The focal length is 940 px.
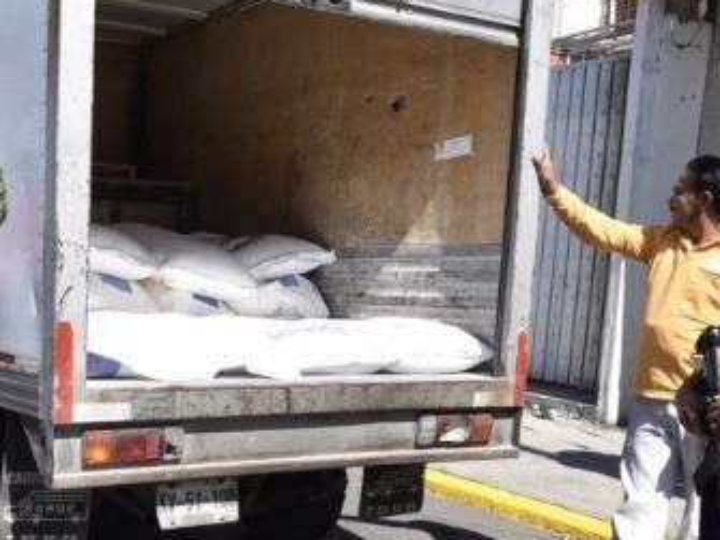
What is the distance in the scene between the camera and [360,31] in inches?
187

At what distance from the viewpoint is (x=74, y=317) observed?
2.77m

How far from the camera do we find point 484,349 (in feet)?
13.2

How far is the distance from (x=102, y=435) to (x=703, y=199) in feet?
8.11

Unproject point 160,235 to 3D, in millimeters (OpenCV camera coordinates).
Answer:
(-1011, -175, 4641)

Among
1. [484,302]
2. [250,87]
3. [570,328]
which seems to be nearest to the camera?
[484,302]

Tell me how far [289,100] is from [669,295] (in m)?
2.22

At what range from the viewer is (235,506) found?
3.31 meters

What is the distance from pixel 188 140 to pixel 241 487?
2.89m

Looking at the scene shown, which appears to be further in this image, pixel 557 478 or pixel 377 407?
pixel 557 478

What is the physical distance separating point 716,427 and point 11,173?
7.30 feet

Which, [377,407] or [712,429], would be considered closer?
[712,429]

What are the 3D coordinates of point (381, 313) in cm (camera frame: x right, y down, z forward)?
(7, 20, 463)

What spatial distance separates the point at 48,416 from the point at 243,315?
181 cm

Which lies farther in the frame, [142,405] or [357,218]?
[357,218]

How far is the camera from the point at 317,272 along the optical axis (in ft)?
16.3

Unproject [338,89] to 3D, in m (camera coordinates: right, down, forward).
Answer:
(-0.14, -0.93, 4.94)

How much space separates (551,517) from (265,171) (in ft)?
7.79

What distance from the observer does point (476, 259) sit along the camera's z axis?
4201 millimetres

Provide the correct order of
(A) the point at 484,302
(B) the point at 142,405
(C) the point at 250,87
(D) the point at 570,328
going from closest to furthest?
(B) the point at 142,405, (A) the point at 484,302, (C) the point at 250,87, (D) the point at 570,328

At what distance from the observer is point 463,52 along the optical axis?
169 inches

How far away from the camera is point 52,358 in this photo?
2.73 m

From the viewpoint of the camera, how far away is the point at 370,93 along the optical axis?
15.6ft
